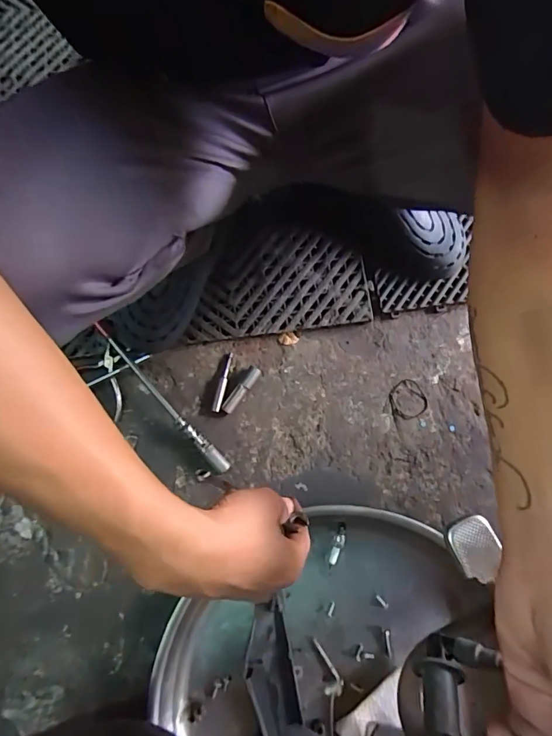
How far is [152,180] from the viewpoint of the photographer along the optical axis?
1.099 ft

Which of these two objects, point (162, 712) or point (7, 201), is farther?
point (162, 712)

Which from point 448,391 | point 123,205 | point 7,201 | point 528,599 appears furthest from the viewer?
point 448,391

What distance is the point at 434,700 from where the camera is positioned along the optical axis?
0.285 metres

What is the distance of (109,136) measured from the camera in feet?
1.098

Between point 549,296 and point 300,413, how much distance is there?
1.374 ft

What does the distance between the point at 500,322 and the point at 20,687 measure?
0.712 metres

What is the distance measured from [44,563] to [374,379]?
539 mm

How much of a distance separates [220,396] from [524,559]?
46.2 cm

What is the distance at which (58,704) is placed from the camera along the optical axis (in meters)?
0.554

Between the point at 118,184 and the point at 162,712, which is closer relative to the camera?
the point at 118,184

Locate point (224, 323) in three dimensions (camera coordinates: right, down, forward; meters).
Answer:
(-0.077, -0.068, 0.645)

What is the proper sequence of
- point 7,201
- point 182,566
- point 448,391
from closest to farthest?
point 182,566 → point 7,201 → point 448,391

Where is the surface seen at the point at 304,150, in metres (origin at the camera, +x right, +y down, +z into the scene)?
(0.030, -0.227, 0.446)

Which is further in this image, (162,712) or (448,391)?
(448,391)

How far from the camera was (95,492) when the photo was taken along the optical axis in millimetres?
223

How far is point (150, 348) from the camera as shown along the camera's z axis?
62.5 centimetres

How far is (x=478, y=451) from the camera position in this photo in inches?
25.19

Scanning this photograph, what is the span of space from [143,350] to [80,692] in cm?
45.9

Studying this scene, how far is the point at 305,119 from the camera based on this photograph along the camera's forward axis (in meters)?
0.429

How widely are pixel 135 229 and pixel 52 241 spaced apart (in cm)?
6.3

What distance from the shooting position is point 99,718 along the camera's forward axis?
0.535 meters

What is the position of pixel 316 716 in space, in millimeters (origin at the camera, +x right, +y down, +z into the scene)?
(53, 458, 562)
